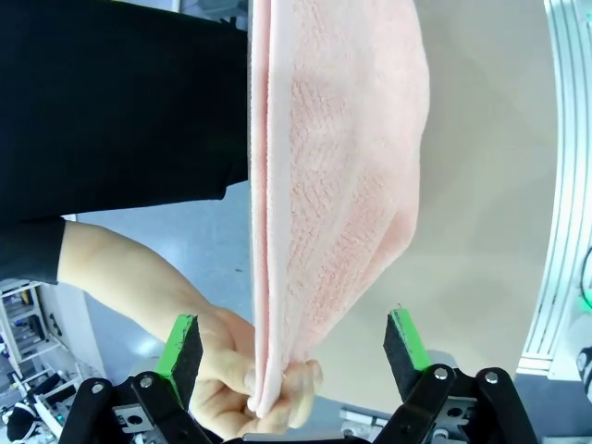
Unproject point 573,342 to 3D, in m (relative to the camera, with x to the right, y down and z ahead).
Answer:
(0.637, 0.263, 0.542)

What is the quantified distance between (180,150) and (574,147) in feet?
2.60

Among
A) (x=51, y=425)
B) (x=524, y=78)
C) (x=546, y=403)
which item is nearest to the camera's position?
(x=524, y=78)

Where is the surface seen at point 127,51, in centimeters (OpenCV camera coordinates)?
(-26.0, -27.3, 42.6)

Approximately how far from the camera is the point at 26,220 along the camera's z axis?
39.9 cm

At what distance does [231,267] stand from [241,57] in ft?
4.72

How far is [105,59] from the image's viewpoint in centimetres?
40.2

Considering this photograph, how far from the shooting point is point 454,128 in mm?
502

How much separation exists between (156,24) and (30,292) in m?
4.80

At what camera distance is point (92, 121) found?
0.42 meters

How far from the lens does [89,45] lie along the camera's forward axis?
14.66 inches

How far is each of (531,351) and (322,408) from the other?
1.50m

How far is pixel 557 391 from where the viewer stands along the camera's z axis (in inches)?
50.10

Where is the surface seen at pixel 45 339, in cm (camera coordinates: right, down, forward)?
(-371.8, 167.8, 383.3)

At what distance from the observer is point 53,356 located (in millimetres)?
3846

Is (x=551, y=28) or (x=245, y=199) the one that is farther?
(x=245, y=199)

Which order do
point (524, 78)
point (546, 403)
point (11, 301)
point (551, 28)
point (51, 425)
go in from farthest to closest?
point (11, 301) → point (51, 425) → point (546, 403) → point (551, 28) → point (524, 78)

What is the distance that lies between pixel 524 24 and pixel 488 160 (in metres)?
0.26

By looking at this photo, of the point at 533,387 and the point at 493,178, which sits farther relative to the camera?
the point at 533,387

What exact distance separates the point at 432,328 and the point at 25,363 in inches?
222.54

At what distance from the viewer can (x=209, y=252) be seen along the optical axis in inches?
78.47

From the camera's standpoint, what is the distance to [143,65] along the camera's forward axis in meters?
0.46
